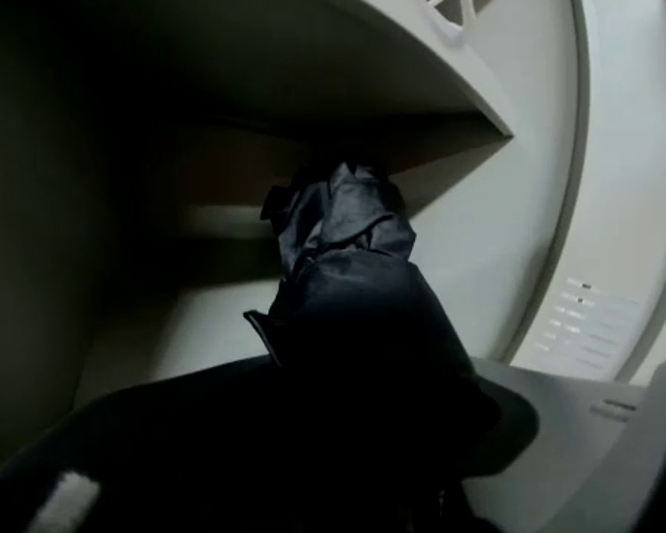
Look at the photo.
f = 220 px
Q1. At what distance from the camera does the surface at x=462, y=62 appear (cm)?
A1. ~7.0 cm

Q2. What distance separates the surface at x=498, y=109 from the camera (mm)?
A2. ~95 mm

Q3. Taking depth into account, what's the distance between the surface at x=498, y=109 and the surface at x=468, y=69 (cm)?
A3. ~4.1 cm

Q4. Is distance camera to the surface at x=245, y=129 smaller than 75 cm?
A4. yes

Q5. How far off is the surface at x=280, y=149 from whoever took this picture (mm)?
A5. ~347 mm

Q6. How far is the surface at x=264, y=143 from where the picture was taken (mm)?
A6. ~332 mm

